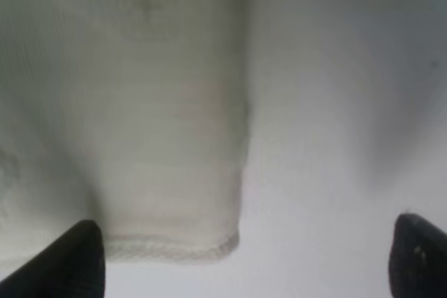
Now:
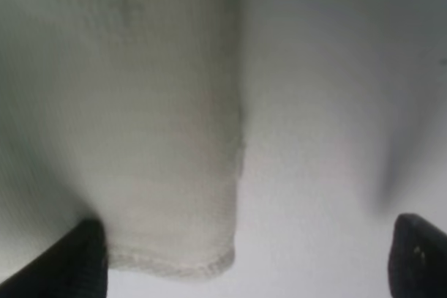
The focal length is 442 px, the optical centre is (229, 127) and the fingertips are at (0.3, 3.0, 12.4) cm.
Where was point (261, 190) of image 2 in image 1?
[264, 177]
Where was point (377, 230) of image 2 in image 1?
[374, 214]
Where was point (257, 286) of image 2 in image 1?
[260, 269]
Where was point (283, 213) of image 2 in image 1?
[284, 199]
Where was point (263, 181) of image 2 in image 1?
[266, 169]
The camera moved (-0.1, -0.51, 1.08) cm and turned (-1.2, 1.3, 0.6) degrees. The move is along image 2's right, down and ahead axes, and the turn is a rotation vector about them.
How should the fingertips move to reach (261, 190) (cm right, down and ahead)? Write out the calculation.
Same point in image 1: (264, 177)
Lens distortion: small
With the camera's turn undone = (264, 177) rotated by (1.2, -1.3, -0.6) degrees = (254, 167)
Shift in y = 167 - 190 = -23 px
Pixels from centre = 167 - 127 = 40 px
Depth = (focal length * move down - pixels from centre * move ahead) / shift = (442 * (-0.51) - 40 * 1.08) / (-23) = (-225.42 - 43.2) / (-23) = -268.62 / (-23) = 11.7 cm
Right of the camera = (x - centre x) * depth / focal length = (261 - 229) * 11.7 / 442 = 0.8 cm
Down from the camera = (y - centre y) * depth / focal length = (190 - 127) * 11.7 / 442 = 1.7 cm
From the fingertips = (right, down, depth) - fingertips = (0.8, 1.7, 11.7) - (0.3, 3.0, 12.4) = (0.5, -1.3, -0.7) cm
Would closing now pinch that exact spot? maybe
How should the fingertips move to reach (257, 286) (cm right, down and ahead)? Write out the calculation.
Same point in image 1: (260, 269)
Lens distortion: small
With the camera's turn undone = (260, 269) rotated by (1.2, -1.3, -0.6) degrees = (251, 258)
Shift in y = 258 - 286 = -28 px
Pixels from centre = 258 - 127 = 131 px
Depth = (focal length * move down - pixels from centre * move ahead) / shift = (442 * (-0.51) - 131 * 1.08) / (-28) = (-225.42 - 141.48) / (-28) = -366.9 / (-28) = 13.1 cm
Right of the camera = (x - centre x) * depth / focal length = (257 - 229) * 13.1 / 442 = 0.8 cm
Down from the camera = (y - centre y) * depth / focal length = (286 - 127) * 13.1 / 442 = 4.7 cm
From the fingertips = (right, down, depth) - fingertips = (0.8, 4.7, 13.1) - (0.3, 3.0, 12.4) = (0.5, 1.7, 0.7) cm
Would closing now pinch that exact spot? no
